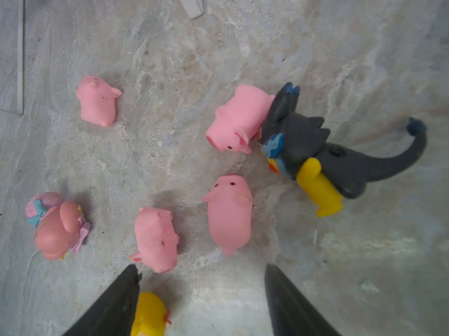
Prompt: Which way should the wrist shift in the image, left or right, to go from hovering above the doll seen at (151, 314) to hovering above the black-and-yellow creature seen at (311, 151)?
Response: right

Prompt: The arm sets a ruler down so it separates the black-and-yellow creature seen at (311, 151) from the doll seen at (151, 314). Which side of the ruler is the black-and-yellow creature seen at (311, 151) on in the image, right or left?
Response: right

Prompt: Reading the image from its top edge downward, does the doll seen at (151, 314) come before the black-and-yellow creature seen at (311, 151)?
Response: no

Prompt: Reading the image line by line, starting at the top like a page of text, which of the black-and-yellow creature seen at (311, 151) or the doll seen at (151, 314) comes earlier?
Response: the black-and-yellow creature

